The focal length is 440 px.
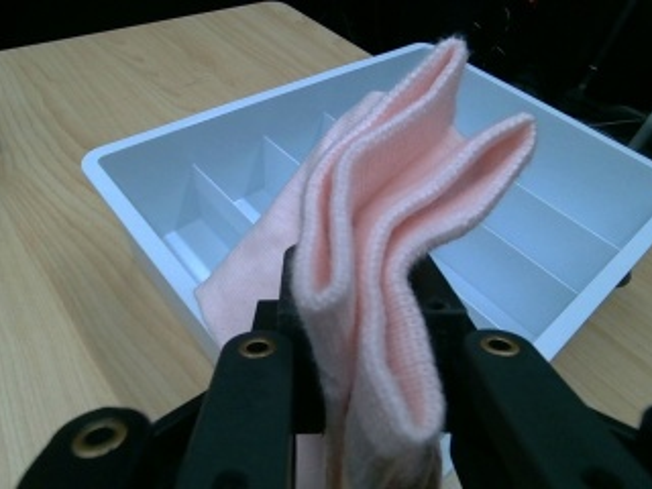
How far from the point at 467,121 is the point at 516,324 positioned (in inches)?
7.11

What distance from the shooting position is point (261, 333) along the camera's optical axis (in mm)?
75

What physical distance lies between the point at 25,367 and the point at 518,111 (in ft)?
1.237

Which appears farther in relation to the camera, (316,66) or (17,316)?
(316,66)

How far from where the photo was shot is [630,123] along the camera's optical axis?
1978 millimetres

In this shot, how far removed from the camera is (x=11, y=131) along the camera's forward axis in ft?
1.242

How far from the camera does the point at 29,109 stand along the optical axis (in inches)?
15.82

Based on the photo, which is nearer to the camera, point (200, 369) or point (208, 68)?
point (200, 369)

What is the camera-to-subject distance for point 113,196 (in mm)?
221

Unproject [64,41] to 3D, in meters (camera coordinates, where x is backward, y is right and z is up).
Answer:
(-0.493, -0.298, 0.230)

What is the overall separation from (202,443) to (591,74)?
2437 mm

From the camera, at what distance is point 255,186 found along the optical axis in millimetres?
347

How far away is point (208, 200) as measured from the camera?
29.5cm

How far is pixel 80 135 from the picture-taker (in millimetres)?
384

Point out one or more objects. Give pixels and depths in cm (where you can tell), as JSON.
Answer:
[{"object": "white divided tray", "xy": [121, 200], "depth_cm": 22.0}, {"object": "pink cloth", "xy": [396, 235]}]

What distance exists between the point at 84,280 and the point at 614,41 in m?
2.316

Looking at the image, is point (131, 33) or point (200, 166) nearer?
point (200, 166)

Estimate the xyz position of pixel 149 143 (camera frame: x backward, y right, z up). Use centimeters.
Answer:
(-25.8, -10.4, 5.9)
